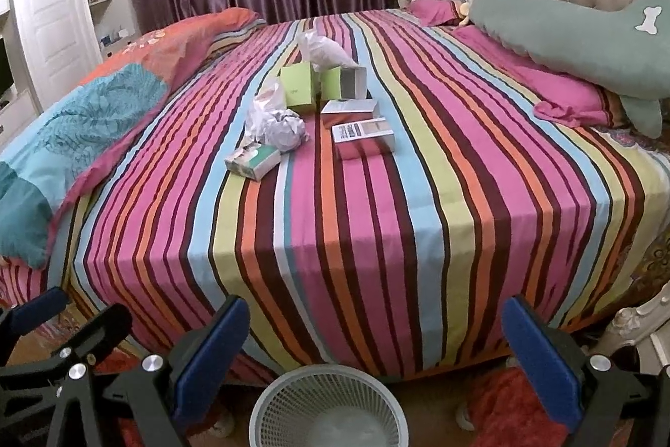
Determine the length of the silver box at <364, 135>. I need it in cm. roughly 7.8 cm
Along the viewing direction, how far away is the crumpled paper at <283, 130> in cm? roughly 40.1 cm
